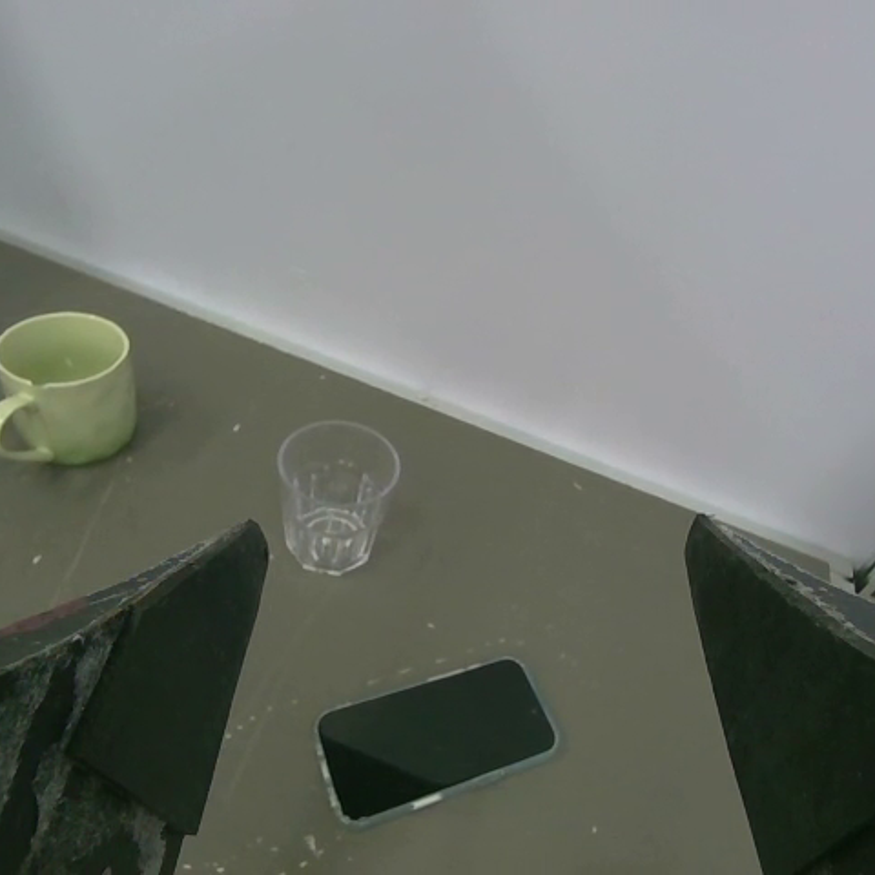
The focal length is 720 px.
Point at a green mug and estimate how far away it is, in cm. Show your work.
Pixel: (62, 363)
Edge pixels: (54, 461), (66, 312)
Size in pixels = √((66 - 54)² + (461 - 312)²) = 149 px
Real size ≈ 11.5 cm
Depth = focal length · real size / size in pixels = 720 · 11.5 / 149 = 55.6 cm
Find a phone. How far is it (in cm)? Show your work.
Pixel: (398, 751)
Edge pixels: (324, 775), (544, 707)
Size in pixels = √((544 - 324)² + (775 - 707)²) = 230 px
Real size ≈ 14.9 cm
Depth = focal length · real size / size in pixels = 720 · 14.9 / 230 = 46.6 cm
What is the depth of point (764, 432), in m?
0.65
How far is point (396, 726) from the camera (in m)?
0.45
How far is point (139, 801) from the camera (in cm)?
9.6
